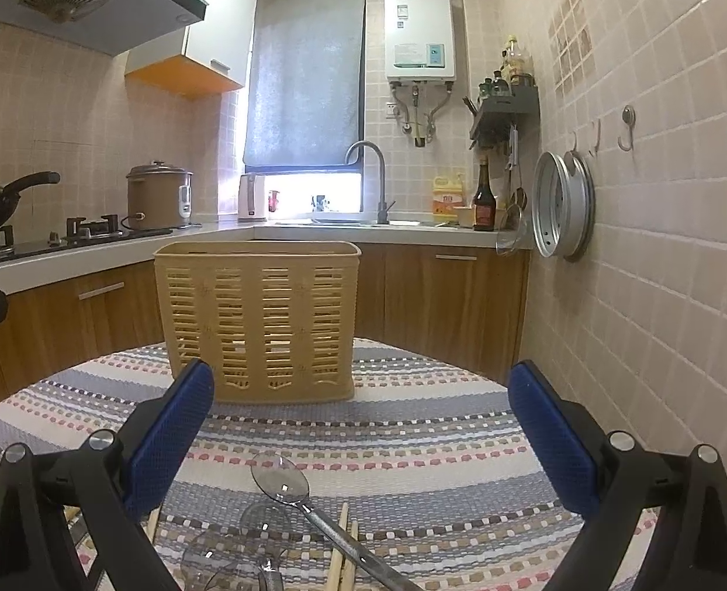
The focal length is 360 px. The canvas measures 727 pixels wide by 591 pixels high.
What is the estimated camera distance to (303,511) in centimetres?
20.9

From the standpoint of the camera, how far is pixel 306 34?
5.317ft

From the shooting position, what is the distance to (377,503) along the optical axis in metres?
0.222

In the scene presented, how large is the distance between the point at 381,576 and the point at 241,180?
5.829ft

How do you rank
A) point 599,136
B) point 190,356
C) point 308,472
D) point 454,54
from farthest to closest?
point 454,54 → point 599,136 → point 190,356 → point 308,472

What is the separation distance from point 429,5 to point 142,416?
1990mm

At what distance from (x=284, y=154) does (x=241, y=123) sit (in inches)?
12.75

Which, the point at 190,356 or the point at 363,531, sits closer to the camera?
the point at 363,531

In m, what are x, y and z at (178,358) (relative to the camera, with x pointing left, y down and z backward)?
(0.177, 0.063, -0.312)

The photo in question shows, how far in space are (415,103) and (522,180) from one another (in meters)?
0.816

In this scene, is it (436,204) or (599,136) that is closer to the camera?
(599,136)

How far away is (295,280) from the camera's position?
0.303 m

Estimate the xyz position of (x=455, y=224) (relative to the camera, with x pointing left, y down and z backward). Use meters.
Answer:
(-0.417, -0.317, -1.574)

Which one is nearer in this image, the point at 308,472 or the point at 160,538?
the point at 160,538

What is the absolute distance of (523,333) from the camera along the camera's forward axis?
1.227 metres

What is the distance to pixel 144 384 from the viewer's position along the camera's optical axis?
0.334m

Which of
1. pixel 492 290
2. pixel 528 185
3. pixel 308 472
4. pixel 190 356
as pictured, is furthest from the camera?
pixel 492 290

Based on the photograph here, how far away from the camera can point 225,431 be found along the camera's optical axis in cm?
28.5

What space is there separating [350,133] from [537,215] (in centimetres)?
117.9

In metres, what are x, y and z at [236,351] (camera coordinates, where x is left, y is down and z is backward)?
(0.116, 0.052, -0.315)

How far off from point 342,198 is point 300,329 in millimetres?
1640

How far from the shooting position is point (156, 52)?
3.397 ft

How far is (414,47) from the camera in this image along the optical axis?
1433 mm
